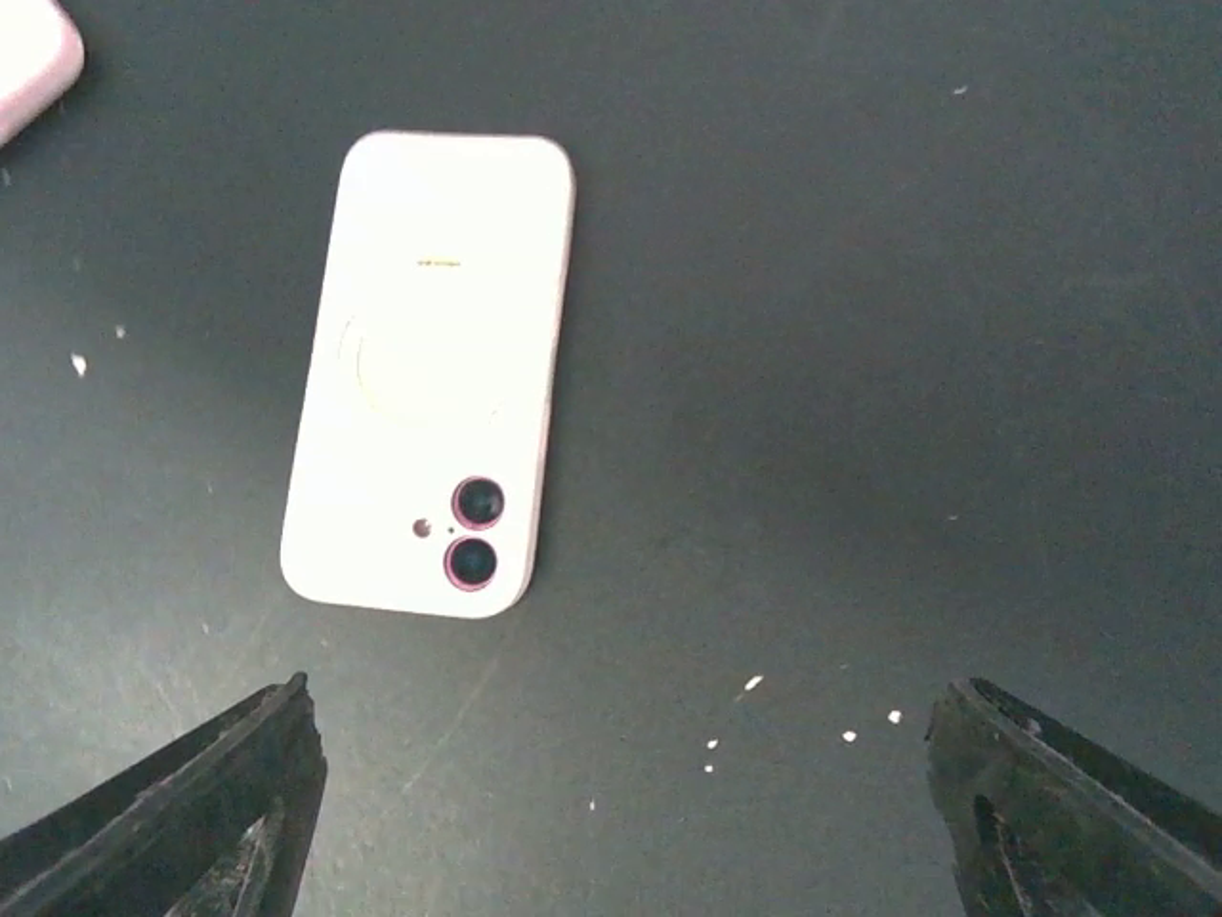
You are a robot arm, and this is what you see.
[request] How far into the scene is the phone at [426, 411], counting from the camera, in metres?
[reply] approximately 0.226 m
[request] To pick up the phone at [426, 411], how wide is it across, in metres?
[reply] approximately 0.077 m
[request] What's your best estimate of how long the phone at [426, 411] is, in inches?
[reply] approximately 5.9 in
